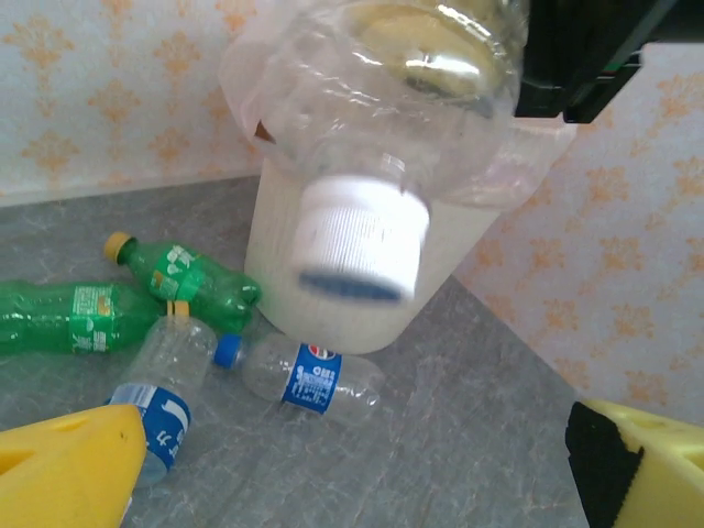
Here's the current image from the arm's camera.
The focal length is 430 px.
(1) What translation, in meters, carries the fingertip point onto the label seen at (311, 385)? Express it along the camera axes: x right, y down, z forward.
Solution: (-0.032, 0.072, 0.291)
